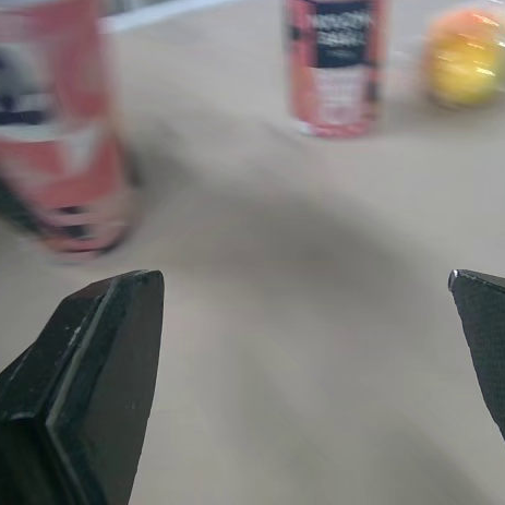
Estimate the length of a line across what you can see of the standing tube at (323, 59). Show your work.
True span ≈ 6.6 cm
Endpoints: (289, 59), (381, 59)
Span in the image = 381 - 289 = 92 px
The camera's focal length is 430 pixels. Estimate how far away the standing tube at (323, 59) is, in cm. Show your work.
Distance from the camera = focal length * true span / span in the image = 430 * 6.6 / 92 = 30.8 cm
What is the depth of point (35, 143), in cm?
18.3
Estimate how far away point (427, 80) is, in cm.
33.7
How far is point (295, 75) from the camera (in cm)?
30.6
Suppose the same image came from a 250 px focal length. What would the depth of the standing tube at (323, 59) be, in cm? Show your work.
Distance from the camera = focal length * true span / span in the image = 250 * 6.6 / 92 = 17.9 cm
